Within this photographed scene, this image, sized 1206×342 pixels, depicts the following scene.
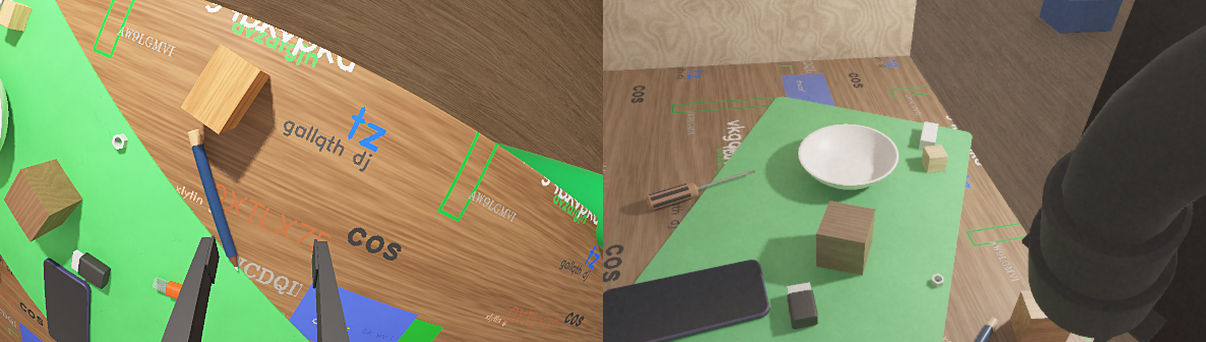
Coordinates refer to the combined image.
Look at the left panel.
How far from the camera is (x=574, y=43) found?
1021 millimetres

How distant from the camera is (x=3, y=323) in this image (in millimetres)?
347

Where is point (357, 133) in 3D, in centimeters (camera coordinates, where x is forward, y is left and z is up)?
(25.5, -4.6, 3.0)

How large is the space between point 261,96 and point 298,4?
971 mm

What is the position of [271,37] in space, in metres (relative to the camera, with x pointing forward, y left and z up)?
(0.239, 0.024, 0.106)

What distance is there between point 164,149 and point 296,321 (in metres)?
0.21

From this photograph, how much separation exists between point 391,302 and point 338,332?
225mm

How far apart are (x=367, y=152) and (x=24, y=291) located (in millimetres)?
502

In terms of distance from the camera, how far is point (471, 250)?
0.28 meters

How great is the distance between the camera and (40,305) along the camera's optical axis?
12.55 inches

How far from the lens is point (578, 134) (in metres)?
1.12

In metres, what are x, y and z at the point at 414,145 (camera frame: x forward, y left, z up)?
(0.255, -0.095, 0.020)

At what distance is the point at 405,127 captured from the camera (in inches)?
9.93

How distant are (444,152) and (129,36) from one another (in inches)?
11.74

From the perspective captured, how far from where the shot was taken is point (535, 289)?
0.941ft

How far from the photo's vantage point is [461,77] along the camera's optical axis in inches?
42.94

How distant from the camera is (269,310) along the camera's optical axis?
294mm
